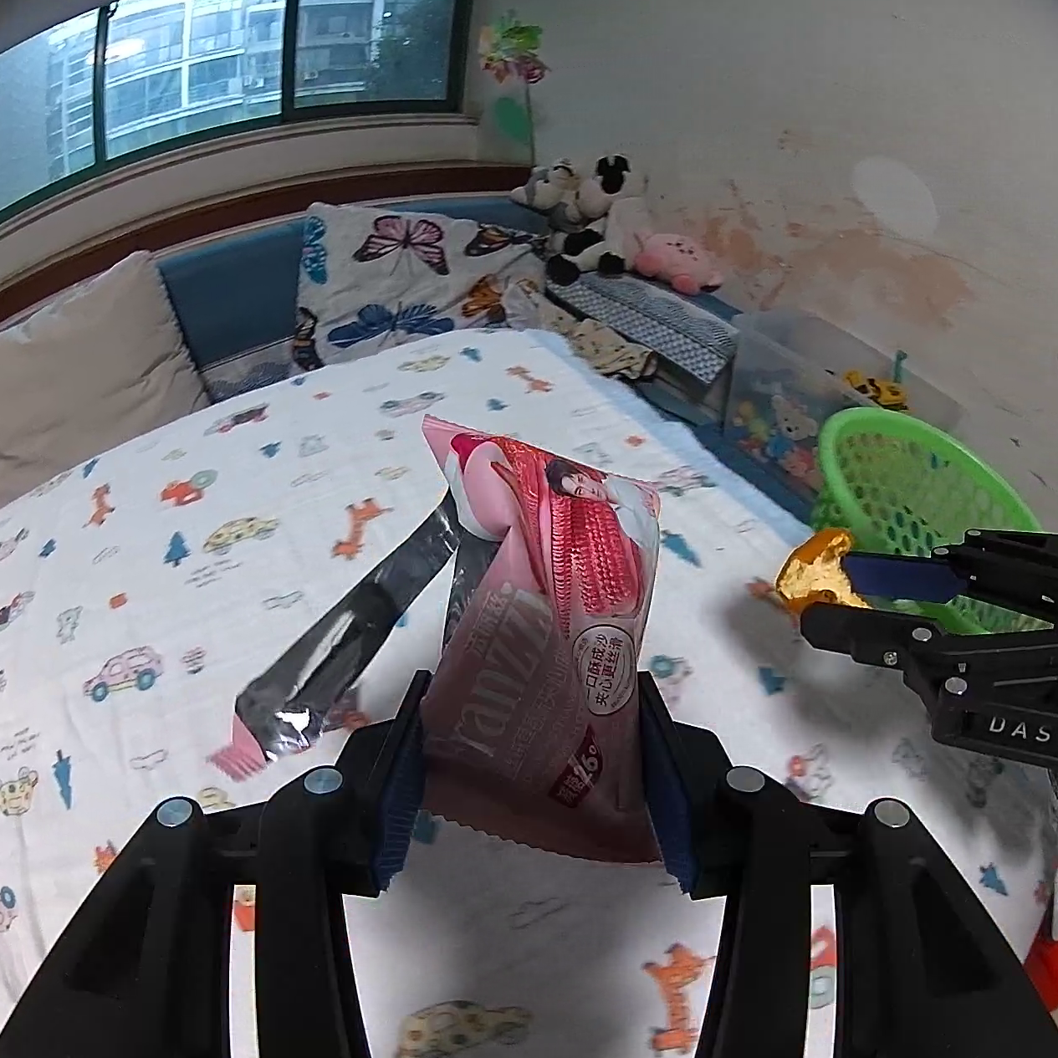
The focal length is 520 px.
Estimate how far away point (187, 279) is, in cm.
78.5
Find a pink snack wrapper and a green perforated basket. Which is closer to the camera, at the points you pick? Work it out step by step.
Pink snack wrapper: at (532, 746), depth ≈ 9.9 cm
Green perforated basket: at (908, 489), depth ≈ 42.0 cm
Comparison: 9.9 < 42.0
Answer: pink snack wrapper
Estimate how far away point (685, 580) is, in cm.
28.4
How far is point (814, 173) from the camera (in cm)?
73.3
